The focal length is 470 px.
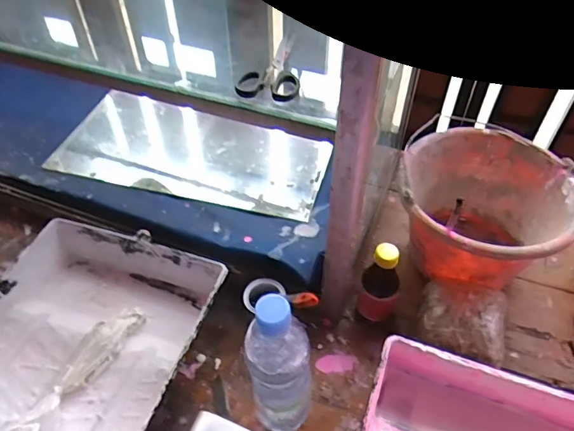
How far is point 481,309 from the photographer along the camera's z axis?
61.8 centimetres

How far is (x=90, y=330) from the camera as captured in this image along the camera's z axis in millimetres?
645

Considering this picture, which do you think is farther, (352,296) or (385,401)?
(352,296)

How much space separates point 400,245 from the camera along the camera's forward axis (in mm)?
795

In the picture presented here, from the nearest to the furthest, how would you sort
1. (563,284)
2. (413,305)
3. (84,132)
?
(413,305)
(563,284)
(84,132)

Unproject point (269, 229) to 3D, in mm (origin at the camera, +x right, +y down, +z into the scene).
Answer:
(-28, 22, 762)

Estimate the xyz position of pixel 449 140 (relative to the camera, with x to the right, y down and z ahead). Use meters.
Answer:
(0.253, -0.117, 0.736)

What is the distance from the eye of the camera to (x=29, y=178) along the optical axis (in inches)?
32.59

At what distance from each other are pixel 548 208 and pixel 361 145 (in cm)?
40.6

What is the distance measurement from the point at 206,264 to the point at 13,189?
1.380 ft

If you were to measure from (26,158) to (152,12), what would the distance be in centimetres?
77.2

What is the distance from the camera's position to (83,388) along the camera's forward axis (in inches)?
23.28

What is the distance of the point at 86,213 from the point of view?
0.80 meters

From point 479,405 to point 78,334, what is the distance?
21.58 inches

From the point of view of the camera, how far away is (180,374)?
25.10 inches

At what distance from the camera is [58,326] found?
0.66m

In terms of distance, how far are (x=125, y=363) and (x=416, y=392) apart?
388mm

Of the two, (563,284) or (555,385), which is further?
(563,284)

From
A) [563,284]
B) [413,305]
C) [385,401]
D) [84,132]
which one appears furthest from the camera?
[84,132]

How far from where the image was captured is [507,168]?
741mm

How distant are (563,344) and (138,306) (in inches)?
24.36

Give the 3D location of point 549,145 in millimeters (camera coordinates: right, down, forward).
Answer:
(698, -185, 1256)
